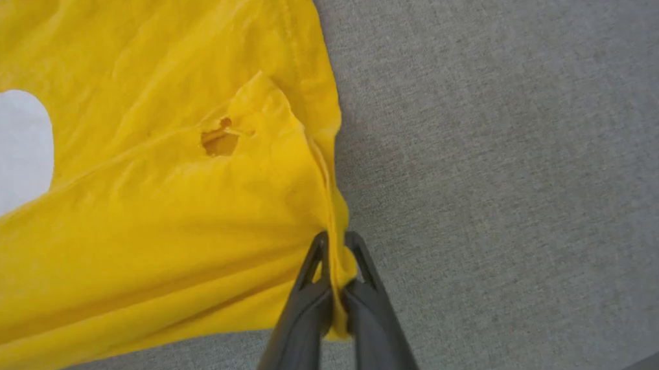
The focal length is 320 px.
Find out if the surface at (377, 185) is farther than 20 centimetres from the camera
No
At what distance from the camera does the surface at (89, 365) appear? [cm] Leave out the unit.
13.9
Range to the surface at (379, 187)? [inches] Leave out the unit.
5.7
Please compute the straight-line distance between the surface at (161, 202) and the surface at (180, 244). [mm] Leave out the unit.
20
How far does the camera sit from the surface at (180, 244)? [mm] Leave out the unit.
134
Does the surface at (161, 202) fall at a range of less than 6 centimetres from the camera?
No
